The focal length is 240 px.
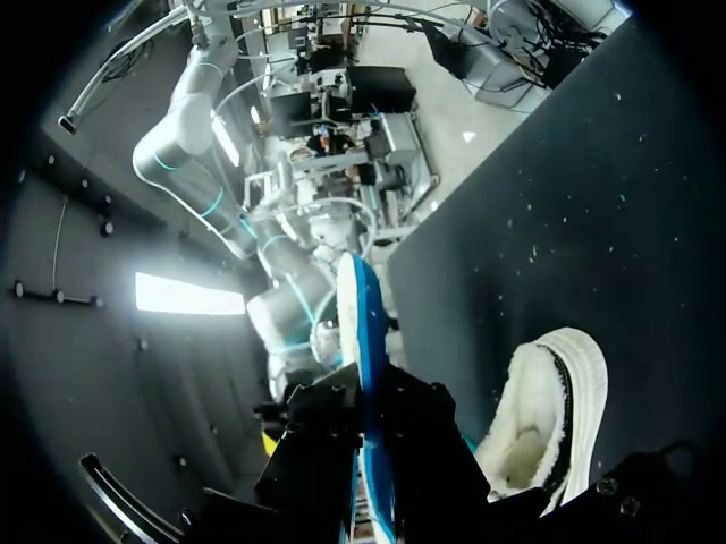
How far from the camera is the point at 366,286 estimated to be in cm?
11.2

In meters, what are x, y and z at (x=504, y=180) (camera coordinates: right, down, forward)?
(0.124, -0.091, 0.184)

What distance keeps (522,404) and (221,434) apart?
3896 mm

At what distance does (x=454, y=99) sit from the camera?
113.1 cm

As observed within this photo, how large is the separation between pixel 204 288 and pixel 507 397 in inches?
110.26

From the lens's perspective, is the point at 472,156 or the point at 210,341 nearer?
the point at 472,156

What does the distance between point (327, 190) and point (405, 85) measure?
237.3 centimetres

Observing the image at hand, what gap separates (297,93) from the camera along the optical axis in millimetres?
1470

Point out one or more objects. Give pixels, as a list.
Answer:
- insole (361, 341)

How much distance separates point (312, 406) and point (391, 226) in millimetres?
3113

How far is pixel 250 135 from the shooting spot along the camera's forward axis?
14.940ft

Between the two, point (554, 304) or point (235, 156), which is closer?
point (554, 304)

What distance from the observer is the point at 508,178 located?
6.96 inches

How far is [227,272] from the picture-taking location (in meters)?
3.69

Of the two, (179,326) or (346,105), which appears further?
(179,326)

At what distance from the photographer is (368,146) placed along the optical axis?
1.75m

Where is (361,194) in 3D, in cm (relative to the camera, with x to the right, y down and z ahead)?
(-11.9, -118.2, 322.3)

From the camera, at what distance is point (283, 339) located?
0.38 metres
